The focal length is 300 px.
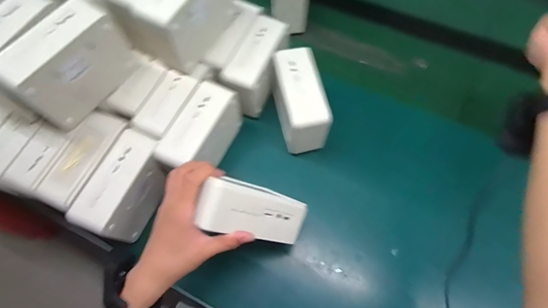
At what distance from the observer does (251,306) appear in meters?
0.449

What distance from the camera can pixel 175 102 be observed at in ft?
1.422

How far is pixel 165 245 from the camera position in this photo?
330 millimetres

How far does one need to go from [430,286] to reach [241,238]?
32.5 centimetres

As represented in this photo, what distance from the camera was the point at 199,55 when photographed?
1.508ft

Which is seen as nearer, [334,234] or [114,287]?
[114,287]

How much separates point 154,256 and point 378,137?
0.406 metres

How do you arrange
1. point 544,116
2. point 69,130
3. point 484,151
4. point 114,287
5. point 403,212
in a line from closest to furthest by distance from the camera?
point 544,116 < point 114,287 < point 69,130 < point 484,151 < point 403,212

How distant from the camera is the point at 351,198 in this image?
549 mm

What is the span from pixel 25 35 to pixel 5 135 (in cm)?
15.3

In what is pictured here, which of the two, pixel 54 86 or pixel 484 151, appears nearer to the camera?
pixel 54 86

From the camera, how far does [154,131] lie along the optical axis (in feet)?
1.369

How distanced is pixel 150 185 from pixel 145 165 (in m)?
0.049

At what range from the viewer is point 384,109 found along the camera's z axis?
532 mm

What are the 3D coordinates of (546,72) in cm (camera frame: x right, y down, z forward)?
(27.3, -8.2, 30.1)

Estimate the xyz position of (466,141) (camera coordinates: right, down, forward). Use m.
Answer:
(0.308, -0.021, 0.483)

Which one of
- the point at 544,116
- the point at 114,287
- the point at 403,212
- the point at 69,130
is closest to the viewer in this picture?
the point at 544,116

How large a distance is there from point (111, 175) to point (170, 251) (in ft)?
0.470

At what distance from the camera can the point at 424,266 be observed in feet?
1.559

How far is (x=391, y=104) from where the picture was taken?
1.743ft

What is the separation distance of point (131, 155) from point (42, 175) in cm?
11.4

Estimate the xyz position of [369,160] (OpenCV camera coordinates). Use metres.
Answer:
(0.173, 0.011, 0.544)

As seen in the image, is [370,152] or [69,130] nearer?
[69,130]
